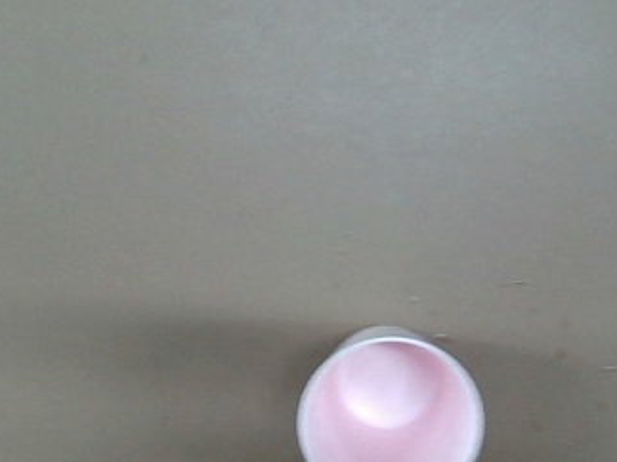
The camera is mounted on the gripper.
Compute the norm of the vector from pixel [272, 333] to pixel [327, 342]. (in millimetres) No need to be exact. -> 29 millimetres
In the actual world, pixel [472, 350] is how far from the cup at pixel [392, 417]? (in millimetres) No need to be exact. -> 55 millimetres
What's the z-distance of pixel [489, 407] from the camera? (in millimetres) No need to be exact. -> 383 millimetres
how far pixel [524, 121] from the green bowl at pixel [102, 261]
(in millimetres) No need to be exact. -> not in this picture
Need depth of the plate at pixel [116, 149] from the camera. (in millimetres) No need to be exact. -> plate not found
